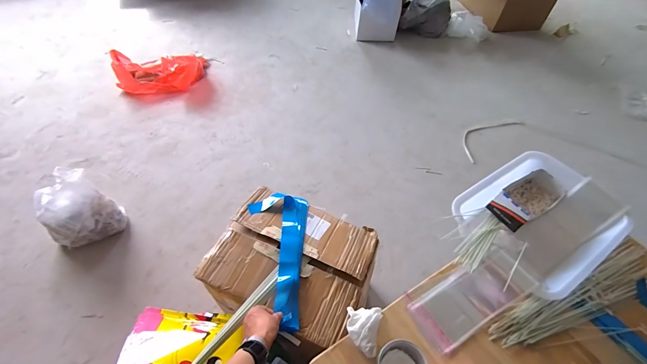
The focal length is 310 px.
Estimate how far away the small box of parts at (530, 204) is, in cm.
70.9
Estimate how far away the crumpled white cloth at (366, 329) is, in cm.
55.2
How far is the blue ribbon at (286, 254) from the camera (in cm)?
84.8
